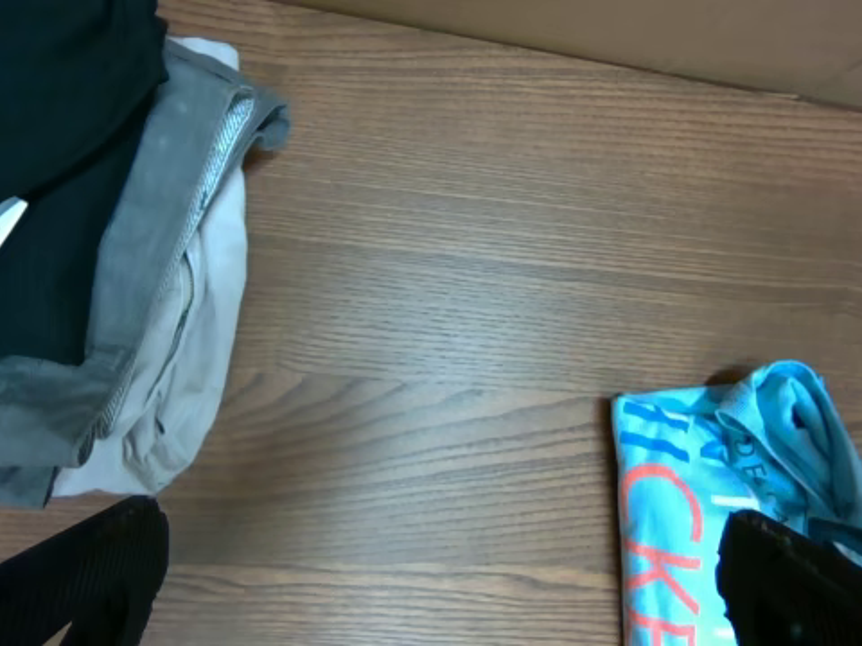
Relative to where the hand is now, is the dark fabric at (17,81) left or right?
To line up with the dark fabric at (17,81), the gripper must shift left.
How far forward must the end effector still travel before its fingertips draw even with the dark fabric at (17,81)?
Along the gripper's pointing direction, the dark fabric at (17,81) lies ahead of the fingertips by 0.180 m.
